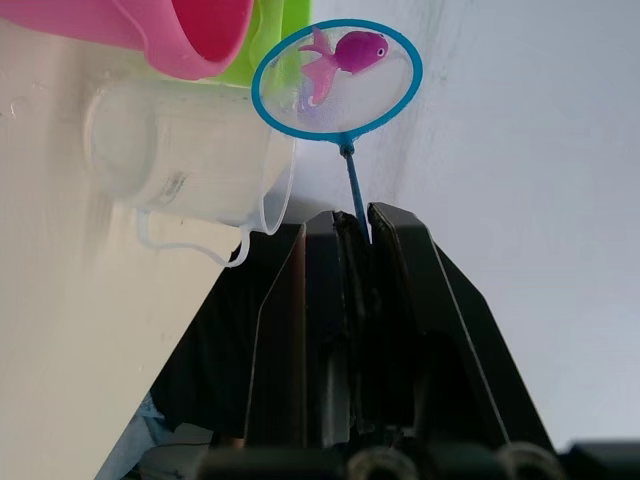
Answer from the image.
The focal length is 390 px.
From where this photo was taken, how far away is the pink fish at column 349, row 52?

17.3 cm

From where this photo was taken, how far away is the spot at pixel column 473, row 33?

67.0 cm

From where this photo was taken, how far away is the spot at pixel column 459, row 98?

72.4 cm

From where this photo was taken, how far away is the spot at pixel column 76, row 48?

21.0 cm

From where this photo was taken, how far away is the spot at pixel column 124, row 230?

30.0 cm

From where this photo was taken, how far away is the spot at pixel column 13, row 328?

22.5 cm

